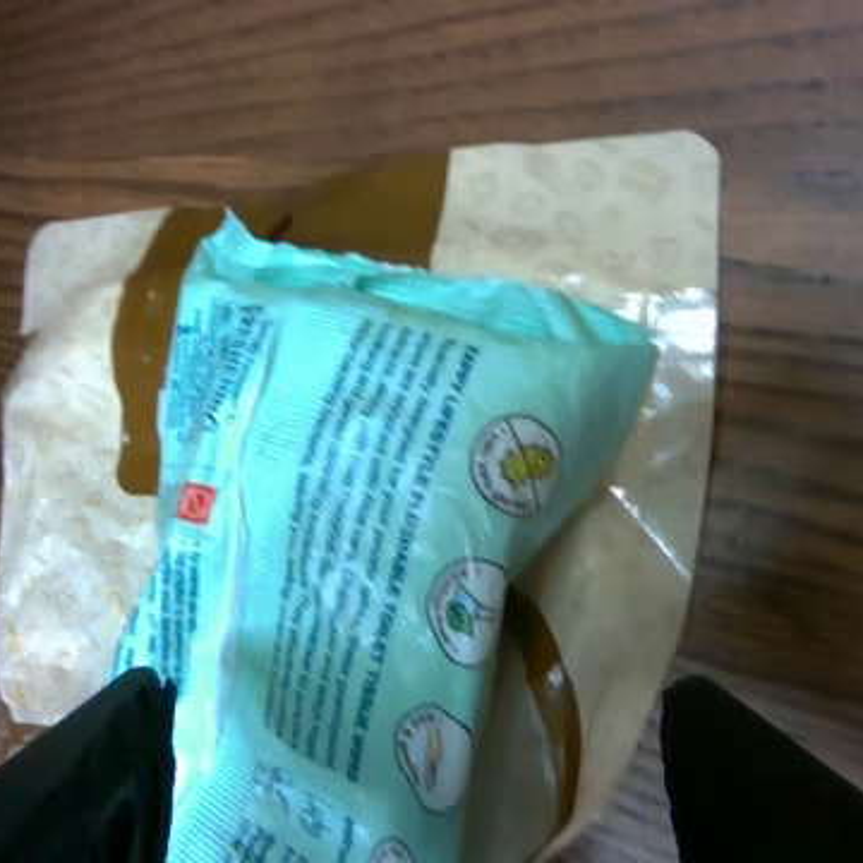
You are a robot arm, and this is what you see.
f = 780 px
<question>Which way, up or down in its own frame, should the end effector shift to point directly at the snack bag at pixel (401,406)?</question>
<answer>up</answer>
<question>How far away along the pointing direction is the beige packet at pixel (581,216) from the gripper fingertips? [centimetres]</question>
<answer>6</answer>
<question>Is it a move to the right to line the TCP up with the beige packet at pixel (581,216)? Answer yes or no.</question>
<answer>Yes</answer>
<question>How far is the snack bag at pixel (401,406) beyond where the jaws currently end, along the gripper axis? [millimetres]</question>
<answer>20</answer>
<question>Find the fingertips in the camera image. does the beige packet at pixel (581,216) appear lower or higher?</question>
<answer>Higher</answer>
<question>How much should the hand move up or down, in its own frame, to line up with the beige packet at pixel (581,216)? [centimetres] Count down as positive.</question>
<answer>-5</answer>
